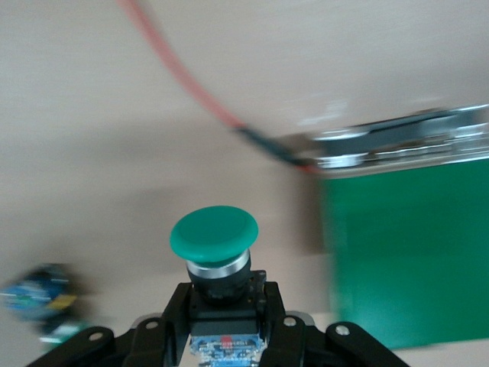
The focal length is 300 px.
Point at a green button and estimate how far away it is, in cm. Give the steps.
Location: (212, 233)
Opposite edges: (170, 243), (256, 225)
Apparent size = sqrt((256 - 170)^2 + (243 - 225)^2) = 88 px
True size: about 3.9 cm
Depth = focal length * true size / apparent size = 300 * 3.9 / 88 = 13.3 cm
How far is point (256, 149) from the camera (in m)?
0.247
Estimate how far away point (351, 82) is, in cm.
23.0
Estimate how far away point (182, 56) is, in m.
0.223
